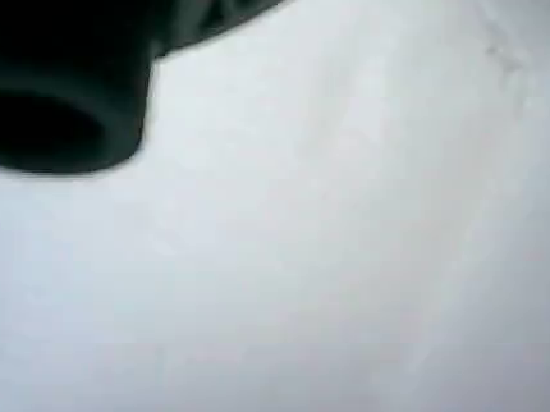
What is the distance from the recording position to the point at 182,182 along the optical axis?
216 mm

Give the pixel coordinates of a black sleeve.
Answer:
(30, 105)

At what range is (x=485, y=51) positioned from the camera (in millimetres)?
216

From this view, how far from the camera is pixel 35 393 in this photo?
223 millimetres

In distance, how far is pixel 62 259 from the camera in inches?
8.56
